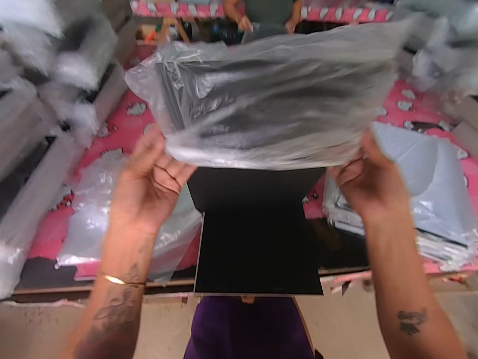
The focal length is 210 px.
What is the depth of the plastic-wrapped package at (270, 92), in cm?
22.4
